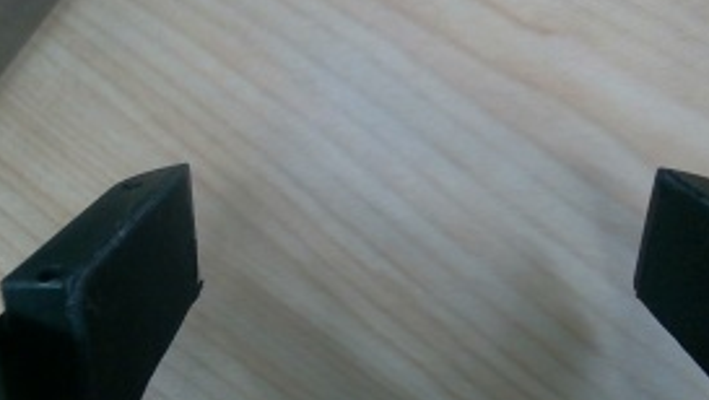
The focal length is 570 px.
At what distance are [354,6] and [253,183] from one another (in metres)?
0.053

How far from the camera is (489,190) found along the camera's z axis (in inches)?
4.82

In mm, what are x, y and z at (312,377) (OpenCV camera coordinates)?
(-8, 34, 110)

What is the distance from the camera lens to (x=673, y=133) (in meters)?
0.127

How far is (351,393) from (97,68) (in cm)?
9.5

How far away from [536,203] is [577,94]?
0.099ft

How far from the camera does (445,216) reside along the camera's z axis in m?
0.121

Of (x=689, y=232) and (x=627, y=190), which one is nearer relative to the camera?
(x=689, y=232)

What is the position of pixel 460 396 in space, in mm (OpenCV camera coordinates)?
(20, 37, 108)

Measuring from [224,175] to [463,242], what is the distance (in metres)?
0.054

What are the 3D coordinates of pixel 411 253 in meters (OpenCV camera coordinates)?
(0.012, 0.011, 0.118)

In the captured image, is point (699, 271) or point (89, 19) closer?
point (699, 271)

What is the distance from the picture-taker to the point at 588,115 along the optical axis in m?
0.129

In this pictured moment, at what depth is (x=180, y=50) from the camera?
0.136 m

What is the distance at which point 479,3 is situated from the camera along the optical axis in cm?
14.0

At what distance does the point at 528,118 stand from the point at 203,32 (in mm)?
81

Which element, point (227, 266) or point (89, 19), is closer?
point (227, 266)

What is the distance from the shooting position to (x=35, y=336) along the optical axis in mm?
61

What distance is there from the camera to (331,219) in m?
0.121

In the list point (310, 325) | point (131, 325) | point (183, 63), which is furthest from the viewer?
point (183, 63)

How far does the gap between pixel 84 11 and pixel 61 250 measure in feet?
0.320

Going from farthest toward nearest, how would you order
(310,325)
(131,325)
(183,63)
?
(183,63) → (310,325) → (131,325)

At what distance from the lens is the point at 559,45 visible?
135 millimetres
